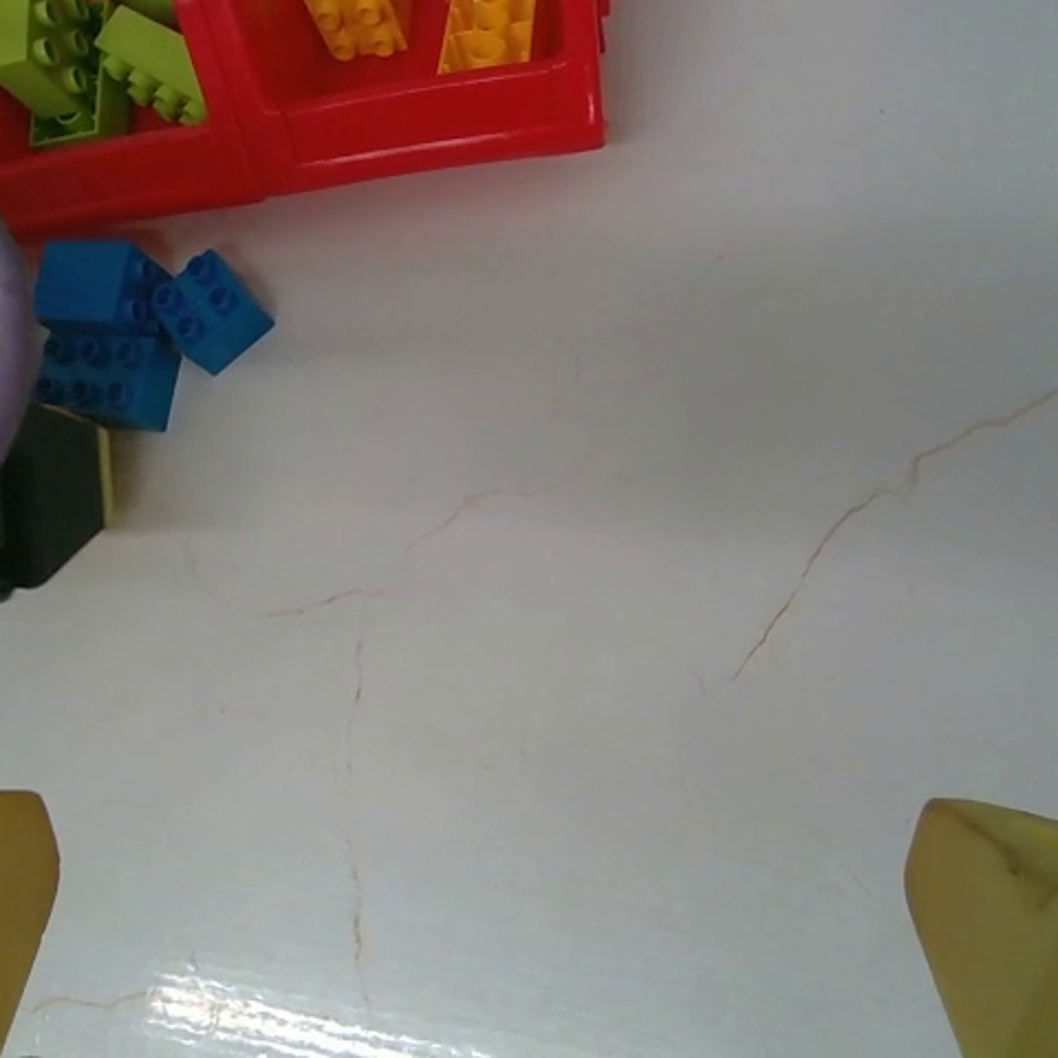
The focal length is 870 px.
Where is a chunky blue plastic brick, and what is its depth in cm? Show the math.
Pixel: (212, 314)
Opposite edges: (179, 276), (241, 351)
Apparent size = sqrt((241 - 179)**2 + (351 - 276)**2) = 97 px
True size ~ 3.5 cm
Distance = focal length * true size / apparent size = 870 * 3.5 / 97 = 31.4 cm
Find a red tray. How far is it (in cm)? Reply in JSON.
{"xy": [305, 120], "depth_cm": 29.1}
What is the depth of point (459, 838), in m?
0.275
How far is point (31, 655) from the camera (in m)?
0.329
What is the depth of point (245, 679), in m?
0.305
